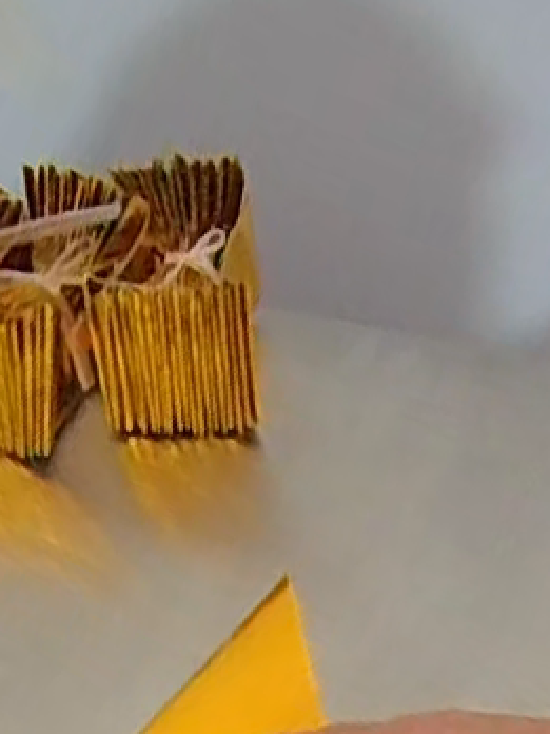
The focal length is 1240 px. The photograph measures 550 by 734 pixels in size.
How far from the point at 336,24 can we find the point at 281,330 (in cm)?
26.1

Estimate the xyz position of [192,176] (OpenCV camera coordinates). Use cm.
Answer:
(-3.5, -8.1, 53.3)

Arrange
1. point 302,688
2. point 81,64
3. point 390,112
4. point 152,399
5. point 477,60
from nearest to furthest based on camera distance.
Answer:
point 302,688, point 152,399, point 477,60, point 390,112, point 81,64

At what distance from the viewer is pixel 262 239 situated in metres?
0.985

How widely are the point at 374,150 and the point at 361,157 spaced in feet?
0.051

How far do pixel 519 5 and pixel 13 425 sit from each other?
0.330 meters

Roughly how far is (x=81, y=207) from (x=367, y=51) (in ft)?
0.978

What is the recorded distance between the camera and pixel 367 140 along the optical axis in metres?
0.847

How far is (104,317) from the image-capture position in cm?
48.6

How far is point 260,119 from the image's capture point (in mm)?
875

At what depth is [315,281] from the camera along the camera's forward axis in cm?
100.7

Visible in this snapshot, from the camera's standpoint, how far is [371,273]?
977 millimetres

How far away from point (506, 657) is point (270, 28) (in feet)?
1.523

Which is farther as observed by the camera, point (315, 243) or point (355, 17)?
point (315, 243)

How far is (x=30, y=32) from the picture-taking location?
883 millimetres

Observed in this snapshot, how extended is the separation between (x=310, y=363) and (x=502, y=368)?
82 millimetres

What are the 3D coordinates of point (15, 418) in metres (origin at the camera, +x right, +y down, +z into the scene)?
(-0.106, 0.021, 0.498)

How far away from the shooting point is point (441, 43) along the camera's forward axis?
0.708m

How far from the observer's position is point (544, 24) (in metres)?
0.641

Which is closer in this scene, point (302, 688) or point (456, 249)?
point (302, 688)

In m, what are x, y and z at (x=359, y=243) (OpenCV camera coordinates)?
(0.063, -0.093, 0.955)

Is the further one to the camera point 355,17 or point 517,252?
point 517,252

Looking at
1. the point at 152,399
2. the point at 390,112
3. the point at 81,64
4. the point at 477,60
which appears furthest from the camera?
the point at 81,64
